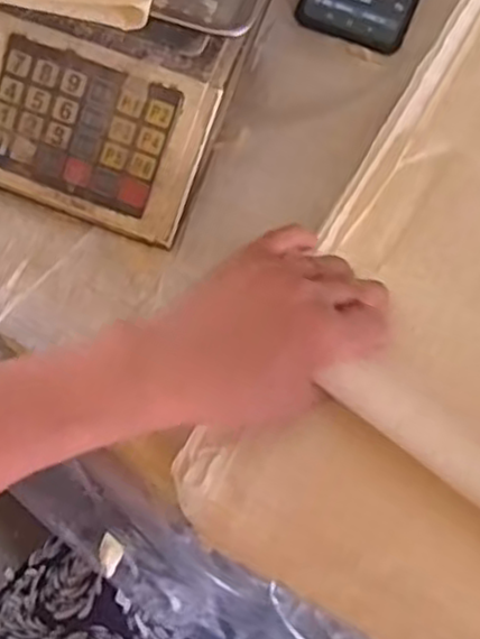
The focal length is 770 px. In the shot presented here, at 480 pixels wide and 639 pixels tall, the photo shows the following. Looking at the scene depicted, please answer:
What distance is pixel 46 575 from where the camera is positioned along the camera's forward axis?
1.593 feet

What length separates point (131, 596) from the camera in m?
0.474

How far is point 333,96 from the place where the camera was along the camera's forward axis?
512 millimetres

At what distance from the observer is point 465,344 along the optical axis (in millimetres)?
433

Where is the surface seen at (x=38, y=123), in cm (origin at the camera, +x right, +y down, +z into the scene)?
(-11.7, -11.4, 42.7)

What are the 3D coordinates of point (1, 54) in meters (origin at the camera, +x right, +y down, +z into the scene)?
(-0.137, -0.153, 0.416)

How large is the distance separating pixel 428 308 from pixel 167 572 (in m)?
0.218

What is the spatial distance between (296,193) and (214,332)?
0.167 metres

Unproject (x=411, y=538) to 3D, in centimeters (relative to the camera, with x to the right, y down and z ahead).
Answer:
(7.7, 10.0, 39.0)

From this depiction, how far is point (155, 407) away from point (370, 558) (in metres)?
0.127

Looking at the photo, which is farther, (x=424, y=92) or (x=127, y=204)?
(x=424, y=92)

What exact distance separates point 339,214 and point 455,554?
18.3cm

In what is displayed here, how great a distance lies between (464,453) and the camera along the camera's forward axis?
409 mm

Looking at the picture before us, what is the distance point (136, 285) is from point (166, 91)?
0.364 feet

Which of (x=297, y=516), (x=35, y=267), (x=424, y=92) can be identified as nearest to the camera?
(x=297, y=516)

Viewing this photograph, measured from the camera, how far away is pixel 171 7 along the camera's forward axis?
403mm

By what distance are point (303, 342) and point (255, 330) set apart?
0.022 m

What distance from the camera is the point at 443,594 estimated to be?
0.381 meters

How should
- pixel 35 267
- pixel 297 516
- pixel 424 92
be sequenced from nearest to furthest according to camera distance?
1. pixel 297 516
2. pixel 35 267
3. pixel 424 92

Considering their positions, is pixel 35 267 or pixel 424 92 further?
pixel 424 92

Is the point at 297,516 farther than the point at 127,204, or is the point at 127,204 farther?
the point at 127,204

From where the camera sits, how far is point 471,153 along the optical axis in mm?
477

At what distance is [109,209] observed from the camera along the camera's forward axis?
1.445 feet
